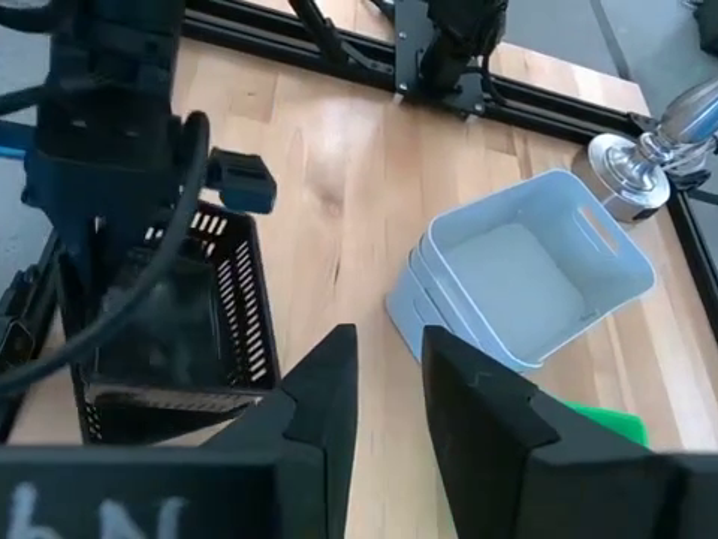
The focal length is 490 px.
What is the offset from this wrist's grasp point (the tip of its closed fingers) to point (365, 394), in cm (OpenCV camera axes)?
(0.0, 9.2, 31.9)

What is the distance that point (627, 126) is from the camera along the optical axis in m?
0.741

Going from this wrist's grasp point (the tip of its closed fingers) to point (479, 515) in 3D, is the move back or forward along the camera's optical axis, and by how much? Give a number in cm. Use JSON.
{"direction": "back", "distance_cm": 3.4}

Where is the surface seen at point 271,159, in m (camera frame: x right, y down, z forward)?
(-0.096, -0.121, 0.527)

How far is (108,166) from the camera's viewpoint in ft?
0.680

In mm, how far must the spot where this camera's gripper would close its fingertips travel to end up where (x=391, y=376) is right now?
346

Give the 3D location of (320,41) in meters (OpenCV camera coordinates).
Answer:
(-0.047, -0.276, 0.582)

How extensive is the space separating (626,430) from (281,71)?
53.3 centimetres

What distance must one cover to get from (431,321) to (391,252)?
0.117 m

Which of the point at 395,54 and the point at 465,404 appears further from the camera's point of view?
the point at 395,54

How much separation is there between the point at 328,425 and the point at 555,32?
321.3cm

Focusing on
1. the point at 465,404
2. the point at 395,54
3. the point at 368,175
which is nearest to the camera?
the point at 465,404

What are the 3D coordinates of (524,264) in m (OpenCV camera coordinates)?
(0.172, -0.005, 0.512)

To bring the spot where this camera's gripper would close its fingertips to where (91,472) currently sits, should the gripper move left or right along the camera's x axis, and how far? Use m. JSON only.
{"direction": "left", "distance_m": 0.024}

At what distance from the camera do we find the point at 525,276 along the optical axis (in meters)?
0.505

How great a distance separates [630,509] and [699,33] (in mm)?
4381

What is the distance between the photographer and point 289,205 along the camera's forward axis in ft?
1.653

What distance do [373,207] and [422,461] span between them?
266 millimetres

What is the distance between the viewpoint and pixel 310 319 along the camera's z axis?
1.472ft

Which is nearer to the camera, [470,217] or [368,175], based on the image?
[470,217]

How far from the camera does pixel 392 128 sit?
0.610 meters

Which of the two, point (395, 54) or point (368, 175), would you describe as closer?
point (368, 175)

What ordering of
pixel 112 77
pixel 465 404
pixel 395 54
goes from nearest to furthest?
pixel 465 404
pixel 112 77
pixel 395 54

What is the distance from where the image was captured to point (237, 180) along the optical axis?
276mm

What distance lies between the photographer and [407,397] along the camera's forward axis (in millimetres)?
440

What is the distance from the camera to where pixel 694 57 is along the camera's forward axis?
3161mm

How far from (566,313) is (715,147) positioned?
44.6cm
